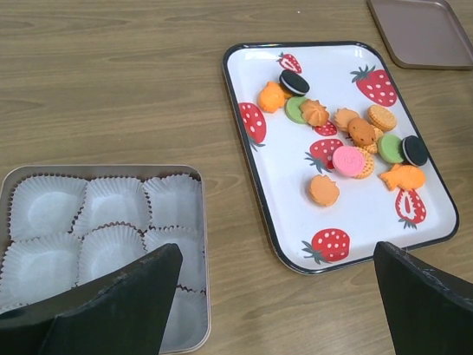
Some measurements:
> Where would the orange cookie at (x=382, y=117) land, bottom or top, once the image is given a quarter-turn clockwise?
Options: top | bottom
bottom
> If air were blown at the tray at (x=365, y=219) from the outside inward toward the photo's middle, which way would the tray at (x=365, y=219) be pushed, left or right?
Options: left | right
left
